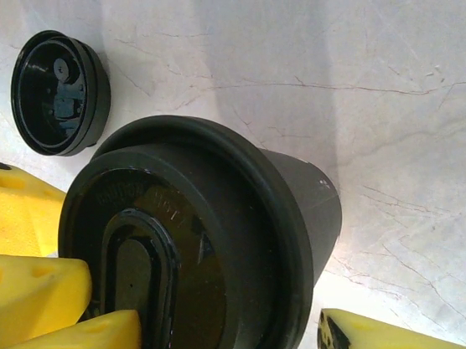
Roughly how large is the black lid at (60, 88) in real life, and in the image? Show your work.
Actual size ≈ 8.7 cm
Edge pixels: (60, 33), (60, 155)
Size in pixels = 155 − 33 = 122 px
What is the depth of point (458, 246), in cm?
15.2
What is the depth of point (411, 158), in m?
0.16
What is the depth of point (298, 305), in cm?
8.0
